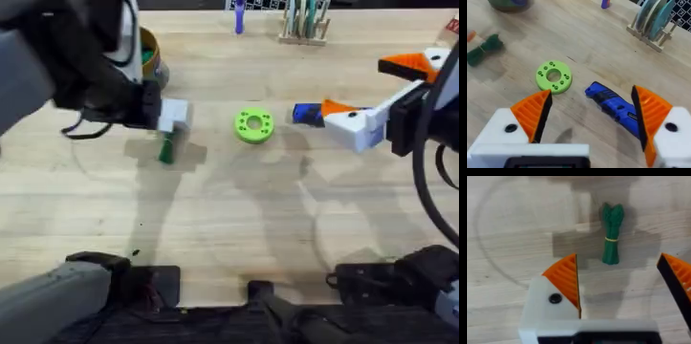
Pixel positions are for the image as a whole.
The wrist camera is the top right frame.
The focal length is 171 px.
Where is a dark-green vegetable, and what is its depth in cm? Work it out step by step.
Location: (483, 49)
Endpoints: (467, 61), (499, 39)
Span in the image = √((499 - 467)² + (61 - 39)²) = 39 px
Actual span ≈ 9.4 cm
Depth = focal length · actual span / span in the image = 171 · 9.4 / 39 = 41.2 cm
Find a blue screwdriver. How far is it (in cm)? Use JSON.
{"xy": [610, 102], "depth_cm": 36.7}
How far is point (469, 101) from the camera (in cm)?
39.8
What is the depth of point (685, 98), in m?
0.464
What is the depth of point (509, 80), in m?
0.430
